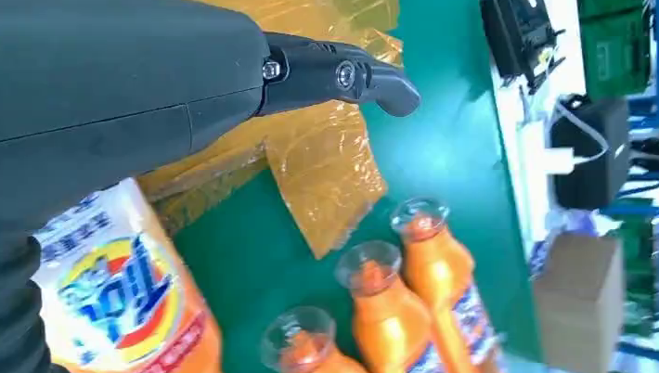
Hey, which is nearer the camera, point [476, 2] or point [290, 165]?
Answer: point [290, 165]
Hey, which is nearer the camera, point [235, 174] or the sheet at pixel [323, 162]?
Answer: point [235, 174]
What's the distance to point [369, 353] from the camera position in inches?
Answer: 14.4
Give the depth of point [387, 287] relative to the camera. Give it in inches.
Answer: 14.3
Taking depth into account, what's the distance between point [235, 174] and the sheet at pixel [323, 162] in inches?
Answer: 3.5
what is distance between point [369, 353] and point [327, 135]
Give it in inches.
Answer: 8.1
